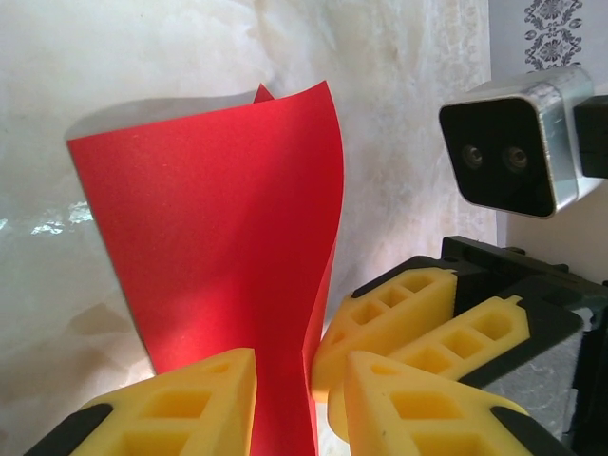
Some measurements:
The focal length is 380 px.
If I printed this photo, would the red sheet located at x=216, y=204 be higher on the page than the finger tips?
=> yes
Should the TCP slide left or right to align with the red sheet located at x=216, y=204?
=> left
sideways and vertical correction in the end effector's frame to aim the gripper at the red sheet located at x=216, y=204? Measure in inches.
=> 1.1in left, then 1.1in up
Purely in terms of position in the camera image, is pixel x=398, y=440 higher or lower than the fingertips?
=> lower
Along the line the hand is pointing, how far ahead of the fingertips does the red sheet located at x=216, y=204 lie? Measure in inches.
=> around 1.7in
